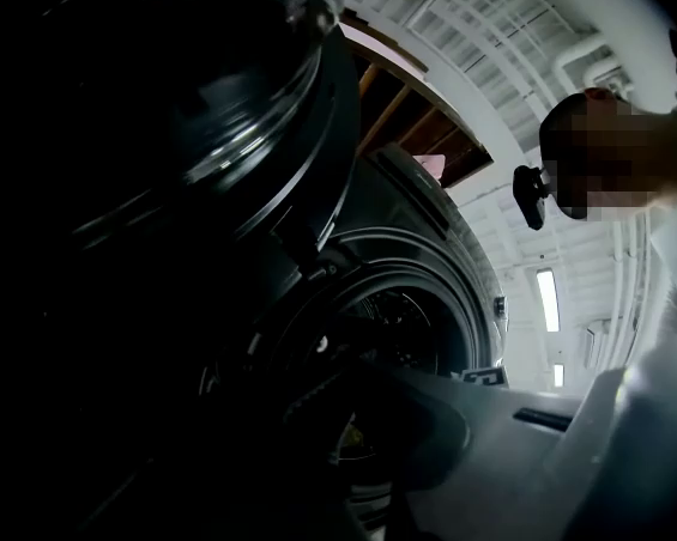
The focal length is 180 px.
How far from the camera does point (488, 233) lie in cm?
168.9

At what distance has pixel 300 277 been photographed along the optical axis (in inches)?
5.72

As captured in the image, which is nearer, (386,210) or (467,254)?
(386,210)

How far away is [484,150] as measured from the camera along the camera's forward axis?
113.1 cm

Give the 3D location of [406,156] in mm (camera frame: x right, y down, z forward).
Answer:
(138, -236, 320)

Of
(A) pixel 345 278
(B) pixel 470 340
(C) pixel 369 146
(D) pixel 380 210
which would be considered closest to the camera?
(A) pixel 345 278

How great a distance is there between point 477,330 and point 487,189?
1.799m

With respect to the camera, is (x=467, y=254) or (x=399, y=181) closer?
(x=399, y=181)

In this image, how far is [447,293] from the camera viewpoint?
0.922ft

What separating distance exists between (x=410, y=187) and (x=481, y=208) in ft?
6.334

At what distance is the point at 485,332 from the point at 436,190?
318mm

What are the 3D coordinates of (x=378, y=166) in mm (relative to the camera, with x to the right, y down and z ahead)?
(64, -173, 272)

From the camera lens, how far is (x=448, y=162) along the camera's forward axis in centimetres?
143.1

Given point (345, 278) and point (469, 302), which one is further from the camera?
point (469, 302)

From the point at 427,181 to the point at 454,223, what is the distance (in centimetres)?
10.2

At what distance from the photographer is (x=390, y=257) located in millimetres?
239

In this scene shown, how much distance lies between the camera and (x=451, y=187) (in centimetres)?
158.2

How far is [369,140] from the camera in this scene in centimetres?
147.2

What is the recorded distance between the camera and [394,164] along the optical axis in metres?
0.291

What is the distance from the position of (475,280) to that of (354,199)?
29.6 cm

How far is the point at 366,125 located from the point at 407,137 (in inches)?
16.57

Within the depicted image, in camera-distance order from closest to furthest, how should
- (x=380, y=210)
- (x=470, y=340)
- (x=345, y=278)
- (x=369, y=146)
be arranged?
(x=345, y=278) < (x=380, y=210) < (x=470, y=340) < (x=369, y=146)

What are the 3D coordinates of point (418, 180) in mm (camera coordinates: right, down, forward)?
(151, -173, 304)
